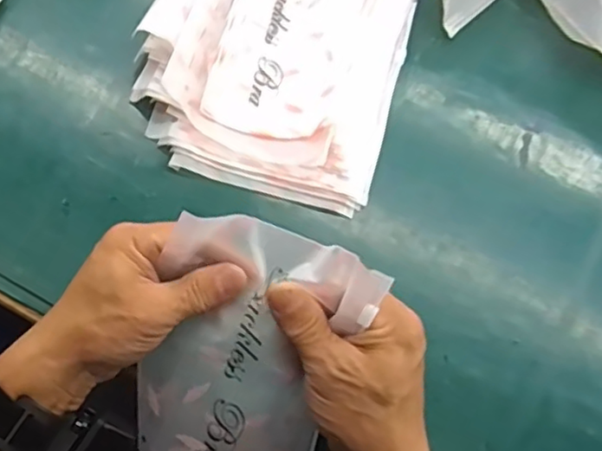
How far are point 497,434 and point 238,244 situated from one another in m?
0.228

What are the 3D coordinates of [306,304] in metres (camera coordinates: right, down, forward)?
(0.001, 0.045, 0.349)

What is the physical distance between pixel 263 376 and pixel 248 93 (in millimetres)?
238

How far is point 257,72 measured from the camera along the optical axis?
513mm

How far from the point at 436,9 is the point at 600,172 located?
18.4 cm

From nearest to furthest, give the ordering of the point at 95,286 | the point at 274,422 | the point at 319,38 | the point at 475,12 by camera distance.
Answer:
the point at 95,286
the point at 274,422
the point at 319,38
the point at 475,12

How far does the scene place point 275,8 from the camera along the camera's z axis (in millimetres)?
544

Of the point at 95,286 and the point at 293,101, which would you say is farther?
the point at 293,101

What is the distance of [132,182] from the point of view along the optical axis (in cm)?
46.1

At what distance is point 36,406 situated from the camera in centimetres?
32.8

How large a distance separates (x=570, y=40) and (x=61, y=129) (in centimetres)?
43.2

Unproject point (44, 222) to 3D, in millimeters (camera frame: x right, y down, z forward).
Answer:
(-192, -4, 432)

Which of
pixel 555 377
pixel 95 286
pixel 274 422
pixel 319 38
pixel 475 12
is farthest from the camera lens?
pixel 475 12

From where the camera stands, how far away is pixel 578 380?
1.539 feet

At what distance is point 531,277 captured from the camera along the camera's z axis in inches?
19.69

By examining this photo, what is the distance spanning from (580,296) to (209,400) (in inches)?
11.68

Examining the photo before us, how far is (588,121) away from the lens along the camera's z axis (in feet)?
1.936

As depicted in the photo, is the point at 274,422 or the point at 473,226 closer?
the point at 274,422

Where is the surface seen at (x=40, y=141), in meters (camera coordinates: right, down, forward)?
(-0.203, -0.067, 0.456)

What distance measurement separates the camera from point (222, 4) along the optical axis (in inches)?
19.64

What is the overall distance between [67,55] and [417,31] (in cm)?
29.3

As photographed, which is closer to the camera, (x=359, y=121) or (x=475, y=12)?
(x=359, y=121)

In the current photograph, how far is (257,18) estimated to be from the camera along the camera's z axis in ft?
1.734
